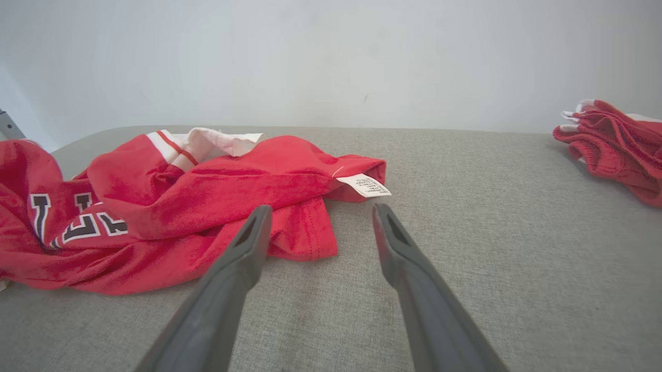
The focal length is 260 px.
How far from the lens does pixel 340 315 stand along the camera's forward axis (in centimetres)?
15.2

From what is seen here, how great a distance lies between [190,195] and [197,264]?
0.04 metres

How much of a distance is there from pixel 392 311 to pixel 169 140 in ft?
0.67

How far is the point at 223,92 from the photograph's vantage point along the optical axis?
1.890 feet

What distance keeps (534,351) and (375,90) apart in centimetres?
47.7

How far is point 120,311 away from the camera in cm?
16.8

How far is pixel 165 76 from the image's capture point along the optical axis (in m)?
0.59

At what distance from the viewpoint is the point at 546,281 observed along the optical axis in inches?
6.14

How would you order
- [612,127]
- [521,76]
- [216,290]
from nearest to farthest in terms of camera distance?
[216,290] < [612,127] < [521,76]

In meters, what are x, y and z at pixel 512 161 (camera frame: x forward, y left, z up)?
(0.265, -0.191, 0.047)

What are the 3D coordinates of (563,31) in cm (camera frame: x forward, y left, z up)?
(37.3, -36.2, 27.5)

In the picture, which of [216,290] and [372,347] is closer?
[216,290]

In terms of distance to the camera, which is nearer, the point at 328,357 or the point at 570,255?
the point at 328,357

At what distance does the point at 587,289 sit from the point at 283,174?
209 mm

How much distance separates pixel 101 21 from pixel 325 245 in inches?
31.62

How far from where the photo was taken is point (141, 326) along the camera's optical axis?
0.523 ft

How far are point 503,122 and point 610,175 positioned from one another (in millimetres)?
292

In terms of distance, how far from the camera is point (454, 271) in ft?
0.55

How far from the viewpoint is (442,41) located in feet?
1.39

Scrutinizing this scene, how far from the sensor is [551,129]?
0.45 metres

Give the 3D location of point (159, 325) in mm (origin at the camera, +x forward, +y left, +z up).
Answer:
(158, 113, -78)

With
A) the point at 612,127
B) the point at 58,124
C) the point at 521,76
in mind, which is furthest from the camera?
the point at 58,124

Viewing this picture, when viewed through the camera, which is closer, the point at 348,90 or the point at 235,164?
the point at 235,164
